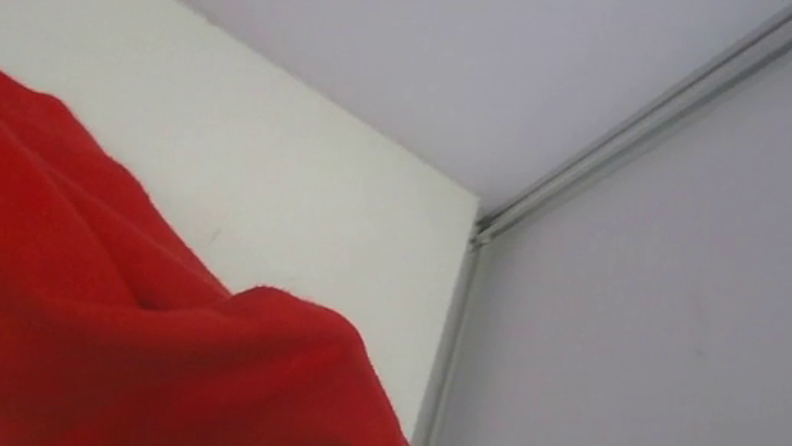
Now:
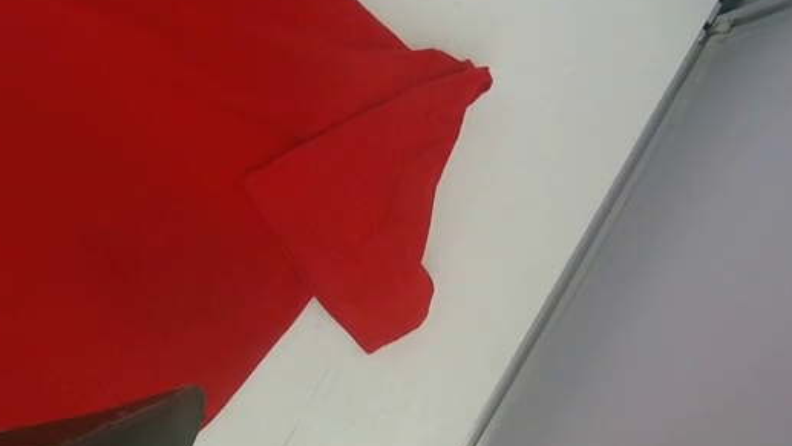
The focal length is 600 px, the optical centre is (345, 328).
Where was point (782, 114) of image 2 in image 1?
[527, 282]
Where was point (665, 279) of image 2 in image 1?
[489, 403]
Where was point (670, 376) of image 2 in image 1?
out of view
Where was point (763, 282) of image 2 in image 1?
[541, 387]
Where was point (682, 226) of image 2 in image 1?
[492, 364]
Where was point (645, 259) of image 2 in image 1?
[476, 394]
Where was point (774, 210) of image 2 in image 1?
[536, 340]
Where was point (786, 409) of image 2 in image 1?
out of view
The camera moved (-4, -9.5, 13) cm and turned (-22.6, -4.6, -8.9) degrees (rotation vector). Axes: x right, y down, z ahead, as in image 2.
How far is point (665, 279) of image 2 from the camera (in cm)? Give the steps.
In image 1: (489, 403)
Lens distortion: small
With the camera's turn undone = (489, 403) rotated by (22.6, 4.6, 8.9) degrees = (550, 189)
Shift in x = 550 - 665 = -115 px
Pixels from centre = 550 - 345 = 205 px
Depth = (focal length * move right - pixels from centre * move ahead) / shift = (600 * (-4) - 205 * 13) / (-115) = (-2400 - 2665) / (-115) = -5065 / (-115) = 44.0 cm
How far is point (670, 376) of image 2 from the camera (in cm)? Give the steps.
In image 1: out of view, so can't triangulate
Depth ≈ 40.8 cm
